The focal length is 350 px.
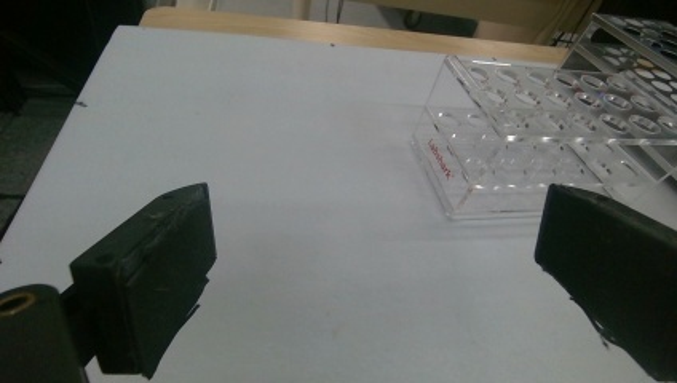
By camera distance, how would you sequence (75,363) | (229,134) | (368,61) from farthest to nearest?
(368,61)
(229,134)
(75,363)

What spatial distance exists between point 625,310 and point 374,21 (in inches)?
94.05

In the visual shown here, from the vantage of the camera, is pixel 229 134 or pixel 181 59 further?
pixel 181 59

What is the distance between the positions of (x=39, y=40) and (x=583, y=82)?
1.39 m

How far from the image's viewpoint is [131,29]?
31.4 cm

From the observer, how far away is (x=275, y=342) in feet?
0.51

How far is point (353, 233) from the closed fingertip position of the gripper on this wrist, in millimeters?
94

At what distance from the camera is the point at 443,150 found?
0.794 ft

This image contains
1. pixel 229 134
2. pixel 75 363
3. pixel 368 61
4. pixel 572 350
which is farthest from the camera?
pixel 368 61

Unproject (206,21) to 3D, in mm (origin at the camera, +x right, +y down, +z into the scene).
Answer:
(-147, -191, 388)

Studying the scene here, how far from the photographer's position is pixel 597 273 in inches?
3.05

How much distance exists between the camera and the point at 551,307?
19.5cm

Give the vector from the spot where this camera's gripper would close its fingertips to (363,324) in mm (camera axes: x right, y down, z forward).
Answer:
(2, 59, 56)

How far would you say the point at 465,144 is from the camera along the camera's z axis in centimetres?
23.2

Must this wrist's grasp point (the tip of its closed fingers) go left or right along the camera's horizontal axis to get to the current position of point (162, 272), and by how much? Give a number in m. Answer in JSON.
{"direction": "left", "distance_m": 0.044}

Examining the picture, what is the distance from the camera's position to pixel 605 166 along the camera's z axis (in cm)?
22.7

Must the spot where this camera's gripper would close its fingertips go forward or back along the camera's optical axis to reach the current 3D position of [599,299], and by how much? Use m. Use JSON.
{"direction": "back", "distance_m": 0.035}

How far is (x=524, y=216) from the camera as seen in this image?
0.24 metres

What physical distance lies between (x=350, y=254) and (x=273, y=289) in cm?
4.7

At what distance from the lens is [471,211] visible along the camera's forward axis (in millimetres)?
234

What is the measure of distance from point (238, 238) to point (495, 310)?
0.14 m

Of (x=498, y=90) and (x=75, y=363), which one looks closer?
(x=75, y=363)

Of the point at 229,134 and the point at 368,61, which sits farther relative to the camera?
the point at 368,61

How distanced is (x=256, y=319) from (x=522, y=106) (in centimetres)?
18.8

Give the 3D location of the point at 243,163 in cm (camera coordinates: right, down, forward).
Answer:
(-6.1, -1.8, 22.6)

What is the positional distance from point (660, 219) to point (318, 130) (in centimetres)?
27.2

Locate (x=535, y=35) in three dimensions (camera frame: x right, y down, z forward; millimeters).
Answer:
(964, -750, 1662)
